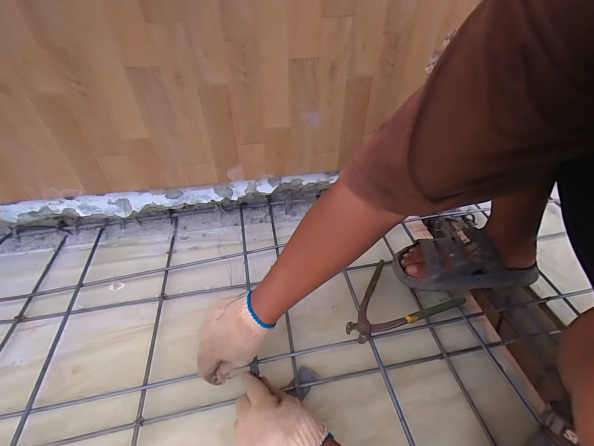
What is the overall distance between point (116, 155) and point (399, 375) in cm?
62.6

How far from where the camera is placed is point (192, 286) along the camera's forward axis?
2.144 feet

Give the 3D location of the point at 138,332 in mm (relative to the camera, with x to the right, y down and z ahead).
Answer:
(-295, 205, 555)

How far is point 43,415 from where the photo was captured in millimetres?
457

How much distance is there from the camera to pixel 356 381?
1.606ft

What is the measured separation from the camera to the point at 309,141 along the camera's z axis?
0.585 m

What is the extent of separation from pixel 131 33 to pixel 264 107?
0.216 m

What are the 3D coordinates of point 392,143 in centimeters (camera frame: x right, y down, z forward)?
(8.9, -7.4, 27.8)

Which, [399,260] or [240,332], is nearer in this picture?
[240,332]

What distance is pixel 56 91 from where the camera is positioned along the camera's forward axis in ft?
1.492

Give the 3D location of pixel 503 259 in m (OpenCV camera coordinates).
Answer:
(0.375, 0.067, 0.541)

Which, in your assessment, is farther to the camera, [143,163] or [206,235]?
[206,235]

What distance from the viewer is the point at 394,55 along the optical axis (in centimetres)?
49.7

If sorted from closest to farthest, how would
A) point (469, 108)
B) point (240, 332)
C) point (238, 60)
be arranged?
point (469, 108) < point (240, 332) < point (238, 60)

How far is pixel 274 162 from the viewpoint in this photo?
1.960 ft

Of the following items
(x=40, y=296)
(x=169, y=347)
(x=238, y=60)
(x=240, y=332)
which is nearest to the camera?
(x=240, y=332)

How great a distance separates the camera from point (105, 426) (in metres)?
0.457

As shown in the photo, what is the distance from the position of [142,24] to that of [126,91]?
0.359 feet

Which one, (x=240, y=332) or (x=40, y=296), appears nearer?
(x=240, y=332)

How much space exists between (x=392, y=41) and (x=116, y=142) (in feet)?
1.631

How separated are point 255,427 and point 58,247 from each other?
64.9cm

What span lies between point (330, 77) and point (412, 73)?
5.86 inches

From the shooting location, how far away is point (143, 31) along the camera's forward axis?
418mm
